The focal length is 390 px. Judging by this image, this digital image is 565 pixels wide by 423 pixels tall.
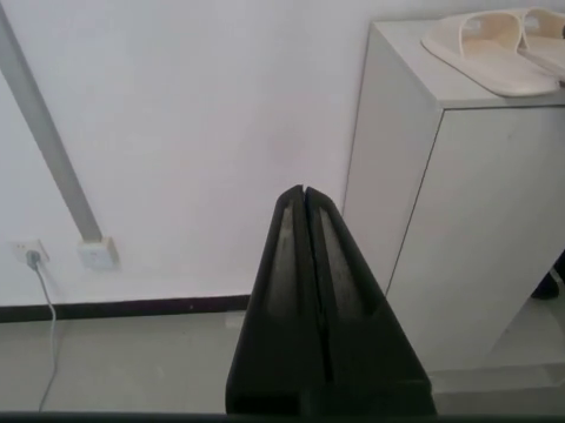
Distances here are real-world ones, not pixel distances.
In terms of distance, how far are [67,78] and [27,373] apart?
76.3 cm

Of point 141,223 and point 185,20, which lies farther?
point 141,223

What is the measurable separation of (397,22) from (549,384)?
38.46 inches

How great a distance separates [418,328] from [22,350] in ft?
3.238

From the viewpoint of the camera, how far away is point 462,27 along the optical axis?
18.38 inches

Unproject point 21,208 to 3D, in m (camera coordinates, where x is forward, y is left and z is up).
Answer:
(0.802, 0.559, 0.006)

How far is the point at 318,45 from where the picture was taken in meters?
0.657

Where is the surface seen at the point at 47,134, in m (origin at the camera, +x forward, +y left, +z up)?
(0.691, 0.431, 0.142)

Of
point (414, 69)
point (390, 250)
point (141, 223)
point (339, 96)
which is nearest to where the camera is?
point (414, 69)

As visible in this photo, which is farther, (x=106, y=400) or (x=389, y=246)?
(x=106, y=400)

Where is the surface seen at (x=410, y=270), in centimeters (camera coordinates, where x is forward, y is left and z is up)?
(60.5, -19.8, -9.3)

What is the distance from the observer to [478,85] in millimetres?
442

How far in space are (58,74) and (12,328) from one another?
767mm

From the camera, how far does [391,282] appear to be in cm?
62.0

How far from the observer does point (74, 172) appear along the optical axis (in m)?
0.758

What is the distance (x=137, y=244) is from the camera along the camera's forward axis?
90.1 cm

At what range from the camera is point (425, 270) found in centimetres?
60.9

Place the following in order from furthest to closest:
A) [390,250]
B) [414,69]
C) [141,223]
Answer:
[141,223]
[390,250]
[414,69]

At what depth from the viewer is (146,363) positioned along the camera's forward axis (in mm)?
977

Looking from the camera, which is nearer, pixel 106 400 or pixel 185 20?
pixel 185 20

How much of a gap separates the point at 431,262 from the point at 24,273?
0.932 m

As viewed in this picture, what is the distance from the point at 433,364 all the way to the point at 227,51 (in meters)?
0.758

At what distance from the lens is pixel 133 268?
0.950 m
